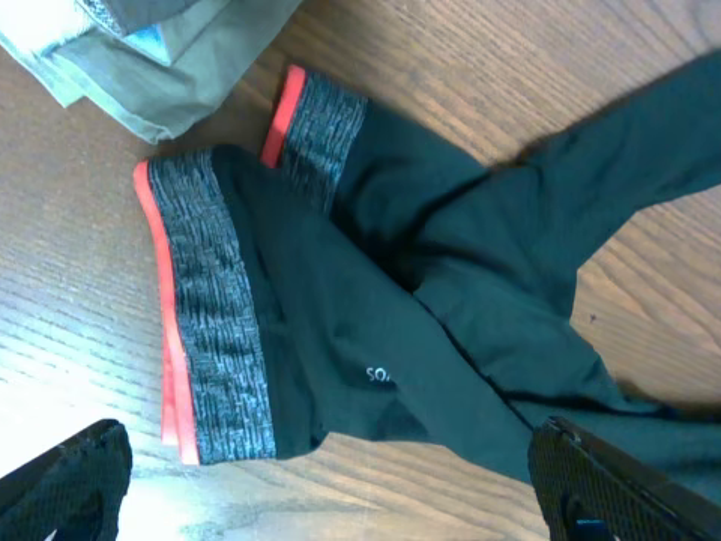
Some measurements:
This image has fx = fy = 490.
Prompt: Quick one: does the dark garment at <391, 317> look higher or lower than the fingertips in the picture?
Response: higher

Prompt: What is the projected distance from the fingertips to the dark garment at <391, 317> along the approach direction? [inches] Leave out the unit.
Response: 5.1

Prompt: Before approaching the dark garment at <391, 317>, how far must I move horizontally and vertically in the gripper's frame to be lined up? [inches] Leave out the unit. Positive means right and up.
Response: (1.1, -2.0)

